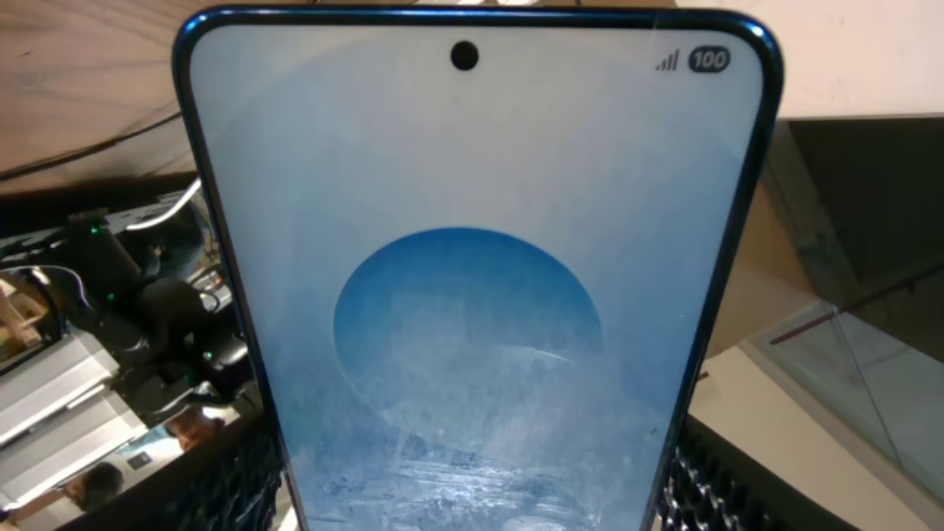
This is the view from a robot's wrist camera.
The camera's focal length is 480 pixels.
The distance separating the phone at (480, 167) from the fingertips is 56 millimeters.
